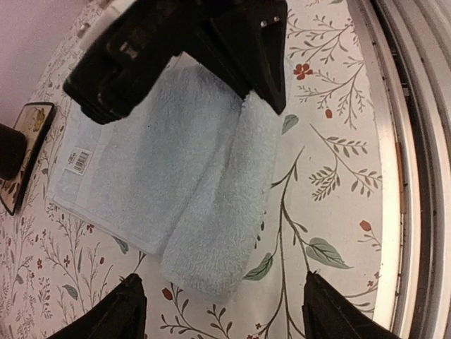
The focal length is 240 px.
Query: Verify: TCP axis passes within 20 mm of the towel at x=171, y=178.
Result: No
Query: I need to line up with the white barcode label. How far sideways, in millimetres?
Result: Left 168 mm
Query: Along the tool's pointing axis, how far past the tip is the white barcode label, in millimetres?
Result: About 165 mm
